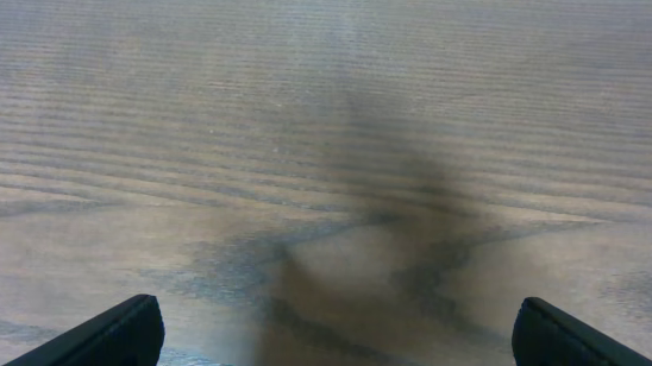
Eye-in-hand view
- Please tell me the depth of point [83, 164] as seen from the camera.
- Close to 213 millimeters.
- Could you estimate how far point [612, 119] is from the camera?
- 222 millimeters from the camera.
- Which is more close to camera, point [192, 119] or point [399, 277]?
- It looks like point [399, 277] is nearer.
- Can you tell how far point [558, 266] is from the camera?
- The camera is 188 millimeters from point [558, 266].
